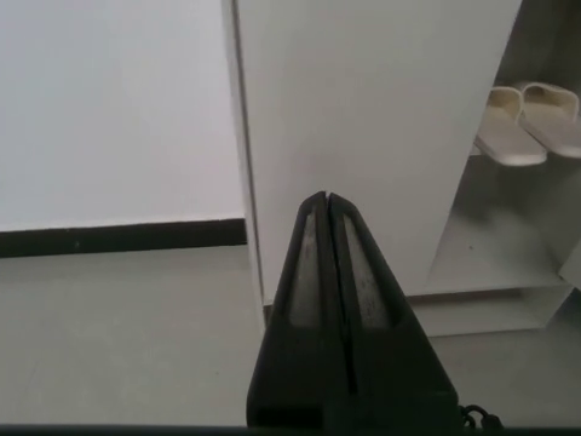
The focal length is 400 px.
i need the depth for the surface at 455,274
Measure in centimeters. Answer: Around 72.2 cm
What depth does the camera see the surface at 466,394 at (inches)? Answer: Around 28.6 in
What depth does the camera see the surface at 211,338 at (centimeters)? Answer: Around 80.0 cm
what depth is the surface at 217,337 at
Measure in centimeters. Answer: Around 80.2 cm
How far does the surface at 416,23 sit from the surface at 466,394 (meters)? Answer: Around 0.650 m
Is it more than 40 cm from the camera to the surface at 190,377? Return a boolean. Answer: True
